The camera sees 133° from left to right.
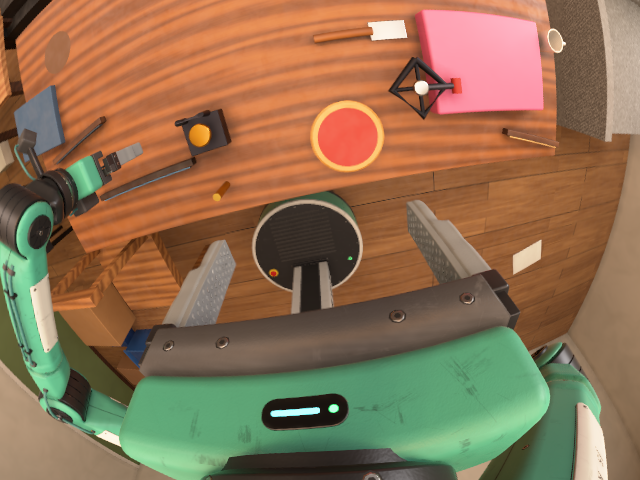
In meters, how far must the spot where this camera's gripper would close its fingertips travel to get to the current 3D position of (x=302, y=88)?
0.54

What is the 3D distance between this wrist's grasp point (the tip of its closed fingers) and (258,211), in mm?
1469

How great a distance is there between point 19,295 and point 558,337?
4534 millimetres

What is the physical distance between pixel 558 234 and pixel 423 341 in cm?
263.0

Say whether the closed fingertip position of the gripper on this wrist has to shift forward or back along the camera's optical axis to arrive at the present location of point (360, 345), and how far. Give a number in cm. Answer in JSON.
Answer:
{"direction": "back", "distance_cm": 10.0}

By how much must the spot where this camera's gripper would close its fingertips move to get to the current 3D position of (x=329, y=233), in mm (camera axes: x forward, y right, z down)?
(1195, 49, -29)

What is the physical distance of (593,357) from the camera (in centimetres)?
200.2

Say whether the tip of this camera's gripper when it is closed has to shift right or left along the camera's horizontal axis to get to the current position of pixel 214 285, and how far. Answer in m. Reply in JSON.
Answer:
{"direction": "left", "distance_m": 0.054}

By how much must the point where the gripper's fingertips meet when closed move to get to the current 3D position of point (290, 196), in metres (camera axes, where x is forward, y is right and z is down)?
(0.550, -0.075, -0.111)

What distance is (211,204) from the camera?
28.19 inches

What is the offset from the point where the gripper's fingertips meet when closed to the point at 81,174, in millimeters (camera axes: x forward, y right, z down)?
(83, -297, -79)

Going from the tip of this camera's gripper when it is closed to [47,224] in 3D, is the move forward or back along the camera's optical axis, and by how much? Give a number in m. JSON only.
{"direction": "forward", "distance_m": 0.037}

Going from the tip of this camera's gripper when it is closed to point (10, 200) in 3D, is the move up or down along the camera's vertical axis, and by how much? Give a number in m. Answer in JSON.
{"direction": "up", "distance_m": 0.039}

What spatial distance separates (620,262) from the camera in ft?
5.39

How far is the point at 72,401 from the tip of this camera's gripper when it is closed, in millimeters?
532

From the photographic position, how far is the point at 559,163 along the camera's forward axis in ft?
4.69

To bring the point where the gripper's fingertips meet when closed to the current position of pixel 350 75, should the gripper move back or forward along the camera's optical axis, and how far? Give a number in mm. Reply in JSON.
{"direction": "forward", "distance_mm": 397}

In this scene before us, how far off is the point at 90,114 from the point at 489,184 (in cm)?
201.2

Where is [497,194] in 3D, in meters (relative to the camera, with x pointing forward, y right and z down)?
(1.559, 1.182, -0.303)

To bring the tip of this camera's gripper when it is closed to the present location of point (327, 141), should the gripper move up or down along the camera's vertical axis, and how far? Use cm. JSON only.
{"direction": "up", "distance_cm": 23.2}
